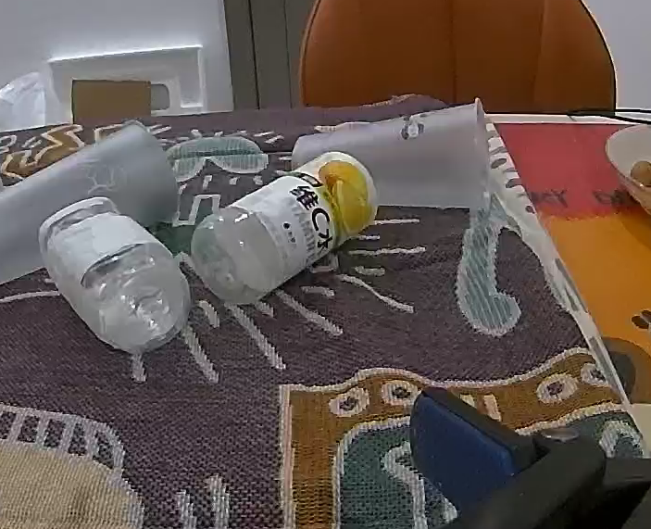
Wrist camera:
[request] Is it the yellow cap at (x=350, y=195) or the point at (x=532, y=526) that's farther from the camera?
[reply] The yellow cap at (x=350, y=195)
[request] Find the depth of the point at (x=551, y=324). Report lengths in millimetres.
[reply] 391 mm
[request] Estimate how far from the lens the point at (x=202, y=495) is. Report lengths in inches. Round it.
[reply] 12 in
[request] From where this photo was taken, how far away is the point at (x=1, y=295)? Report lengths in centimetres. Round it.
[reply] 45 cm
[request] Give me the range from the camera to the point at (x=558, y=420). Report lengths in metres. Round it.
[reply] 0.33 m
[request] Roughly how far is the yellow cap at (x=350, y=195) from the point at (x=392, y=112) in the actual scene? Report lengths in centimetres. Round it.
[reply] 33 cm
